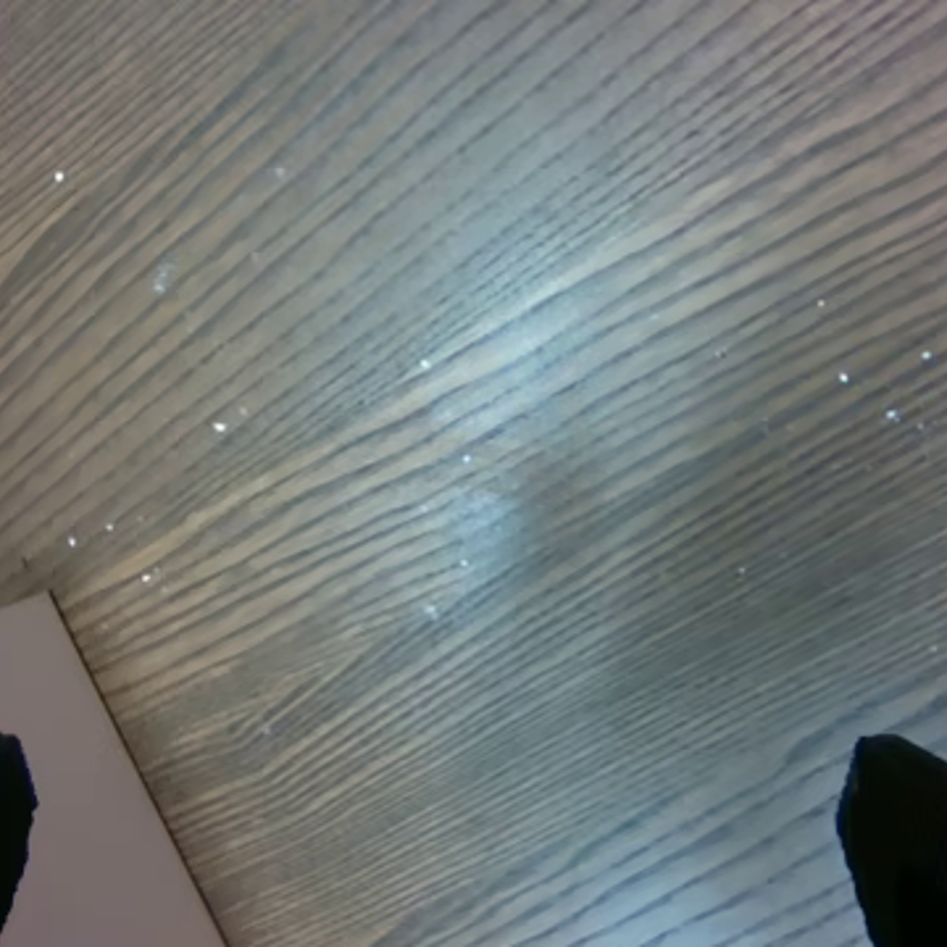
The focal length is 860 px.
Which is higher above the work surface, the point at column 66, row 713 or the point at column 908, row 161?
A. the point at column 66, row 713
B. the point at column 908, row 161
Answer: A.
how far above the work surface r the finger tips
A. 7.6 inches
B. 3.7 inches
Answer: A.
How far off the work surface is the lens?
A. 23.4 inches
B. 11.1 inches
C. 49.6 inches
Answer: B.
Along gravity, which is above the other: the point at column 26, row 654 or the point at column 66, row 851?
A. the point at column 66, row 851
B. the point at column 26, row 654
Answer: A.
